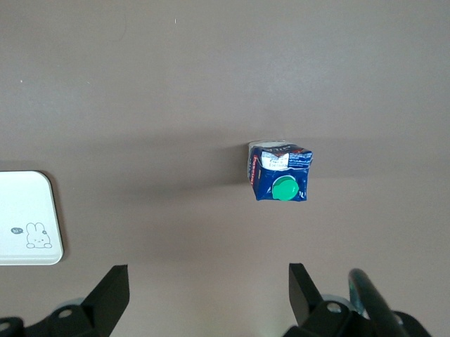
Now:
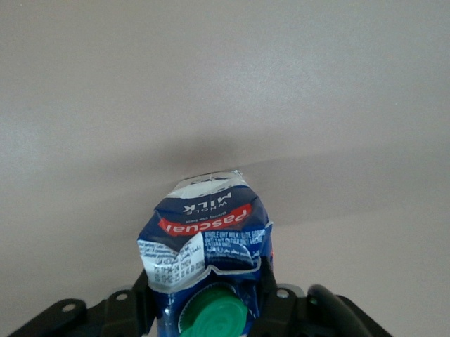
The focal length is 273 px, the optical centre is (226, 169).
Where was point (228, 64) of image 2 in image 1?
[294, 77]
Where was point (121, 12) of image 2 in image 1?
[237, 38]
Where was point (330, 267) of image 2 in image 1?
[332, 208]
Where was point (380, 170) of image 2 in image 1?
[371, 152]
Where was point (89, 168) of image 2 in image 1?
[199, 127]
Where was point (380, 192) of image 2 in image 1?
[370, 166]
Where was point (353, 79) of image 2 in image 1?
[364, 96]
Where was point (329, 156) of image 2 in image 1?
[343, 140]
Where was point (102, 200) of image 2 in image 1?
[202, 147]
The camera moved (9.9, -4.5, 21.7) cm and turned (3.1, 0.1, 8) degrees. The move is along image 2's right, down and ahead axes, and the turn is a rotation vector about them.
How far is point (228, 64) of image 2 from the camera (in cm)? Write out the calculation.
In image 1: (294, 77)
Lens distortion: small
Without the rotation = (294, 77) rotated by (-3.1, -0.1, -8) degrees = (280, 85)
Parallax in x = 280 - 228 = 52 px
Pixels from centre = 280 - 226 = 54 px
Depth = (focal length · move right - pixels from centre · move ahead) / parallax = (273 · 9.9 - 54 · 21.7) / 52 = (2702.7 - 1171.8) / 52 = 1530.9 / 52 = 29.4 cm
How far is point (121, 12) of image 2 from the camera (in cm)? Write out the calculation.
In image 1: (237, 38)
Lens distortion: small
Without the rotation = (237, 38) rotated by (-3.1, -0.1, -8) degrees = (219, 55)
Parallax in x = 219 - 121 = 98 px
Pixels from centre = 219 - 226 = -7 px
Depth = (focal length · move right - pixels from centre · move ahead) / parallax = (273 · 9.9 - (-7) · 21.7) / 98 = (2702.7 - (-151.9)) / 98 = 2854.6 / 98 = 29.1 cm
